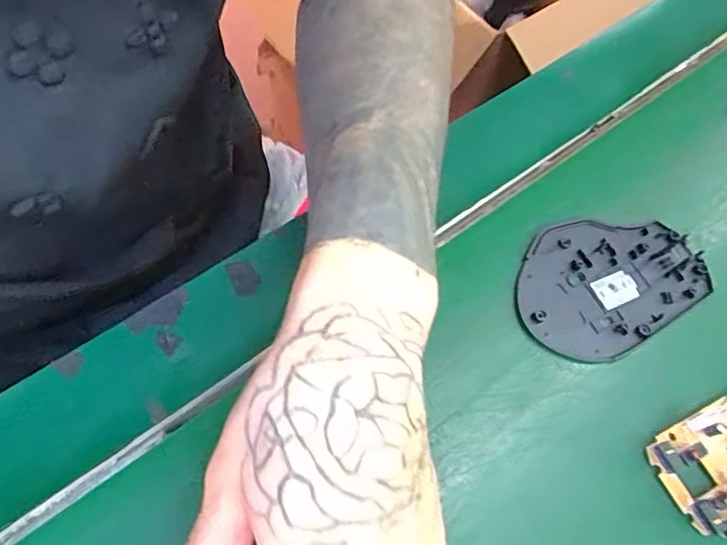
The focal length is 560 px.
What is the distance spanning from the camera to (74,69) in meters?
0.216

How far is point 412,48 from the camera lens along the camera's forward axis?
0.248 metres

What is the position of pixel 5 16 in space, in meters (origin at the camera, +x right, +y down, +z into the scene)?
(-0.126, -0.090, 0.190)

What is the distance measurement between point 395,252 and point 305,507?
3.48 inches

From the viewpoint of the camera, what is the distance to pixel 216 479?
0.612 feet

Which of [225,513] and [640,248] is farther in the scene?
[640,248]

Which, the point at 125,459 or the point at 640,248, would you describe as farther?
the point at 640,248

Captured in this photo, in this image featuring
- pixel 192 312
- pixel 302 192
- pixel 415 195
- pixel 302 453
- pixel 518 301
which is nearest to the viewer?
pixel 302 453

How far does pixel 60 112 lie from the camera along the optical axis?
22.0 centimetres

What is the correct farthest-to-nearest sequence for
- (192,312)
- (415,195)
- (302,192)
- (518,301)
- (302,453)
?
(302,192), (518,301), (192,312), (415,195), (302,453)

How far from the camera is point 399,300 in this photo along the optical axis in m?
0.193

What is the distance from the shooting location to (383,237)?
0.200 meters

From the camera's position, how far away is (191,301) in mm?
258

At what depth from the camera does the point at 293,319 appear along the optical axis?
18.6cm

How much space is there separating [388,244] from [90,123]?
0.453 ft

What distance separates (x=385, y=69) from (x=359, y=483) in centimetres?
16.5

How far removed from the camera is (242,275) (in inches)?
10.61

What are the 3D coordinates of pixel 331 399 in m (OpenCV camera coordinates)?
(-0.010, 0.039, 0.174)

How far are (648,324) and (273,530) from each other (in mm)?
220

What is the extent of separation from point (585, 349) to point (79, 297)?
285 mm

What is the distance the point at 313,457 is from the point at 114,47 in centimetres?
17.8

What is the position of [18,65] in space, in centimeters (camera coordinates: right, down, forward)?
(-12.9, -7.7, 20.2)

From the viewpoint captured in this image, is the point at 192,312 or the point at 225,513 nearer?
the point at 225,513
